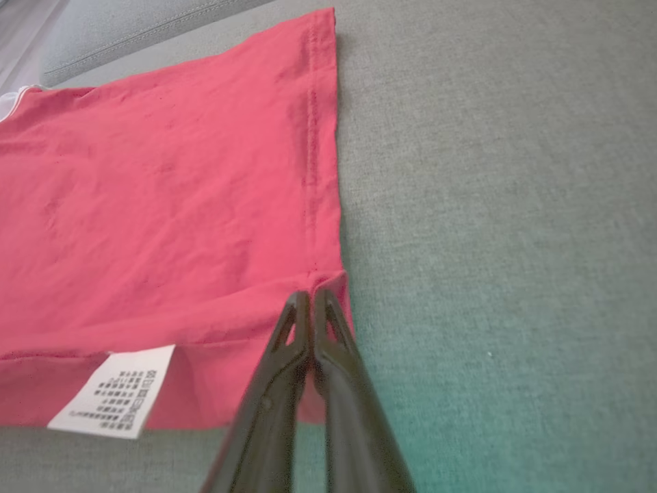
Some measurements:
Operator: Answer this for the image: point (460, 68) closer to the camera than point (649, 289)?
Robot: No
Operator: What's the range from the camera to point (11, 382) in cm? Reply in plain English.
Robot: Maybe 14.1cm.
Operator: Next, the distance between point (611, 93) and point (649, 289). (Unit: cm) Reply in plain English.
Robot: My estimate is 10.8cm.
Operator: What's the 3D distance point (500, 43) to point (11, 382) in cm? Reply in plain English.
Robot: I get 32.3cm.
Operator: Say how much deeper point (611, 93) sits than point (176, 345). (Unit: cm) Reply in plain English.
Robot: Just about 5.3cm.
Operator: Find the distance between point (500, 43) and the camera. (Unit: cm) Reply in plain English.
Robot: Estimated at 21.6cm.
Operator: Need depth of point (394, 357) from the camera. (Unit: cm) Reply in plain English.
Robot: It's roughly 13.9cm from the lens.
